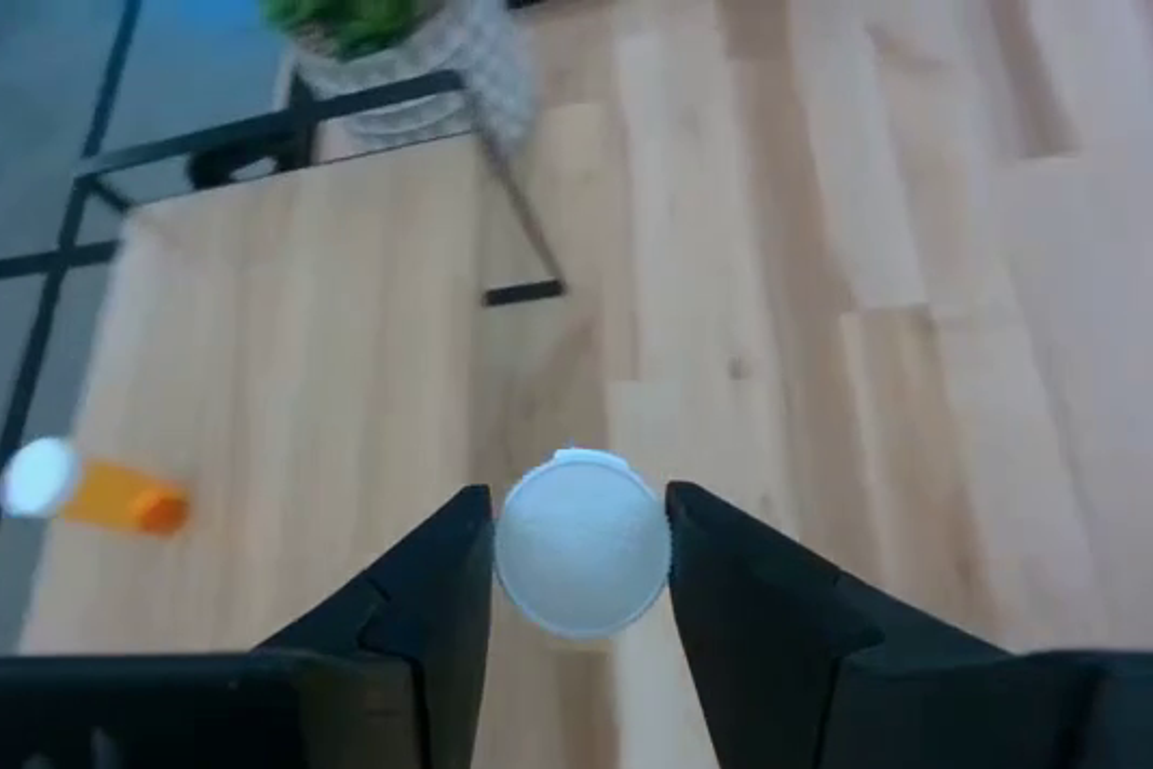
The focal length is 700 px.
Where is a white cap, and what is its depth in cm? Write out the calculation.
Pixel: (584, 541)
Endpoints: (523, 480), (641, 612)
Size in pixels = sqrt((641 - 523)^2 + (612 - 480)^2) = 177 px
True size: about 2.5 cm
Depth = focal length * true size / size in pixels = 700 * 2.5 / 177 = 9.9 cm
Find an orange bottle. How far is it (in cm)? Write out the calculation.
Pixel: (100, 493)
Endpoints: (2, 473), (184, 497)
Size in pixels = sqrt((184 - 2)^2 + (497 - 473)^2) = 184 px
True size: about 6.5 cm
Depth = focal length * true size / size in pixels = 700 * 6.5 / 184 = 24.7 cm
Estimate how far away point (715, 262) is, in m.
0.41
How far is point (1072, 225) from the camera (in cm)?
36.3
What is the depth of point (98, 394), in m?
0.32
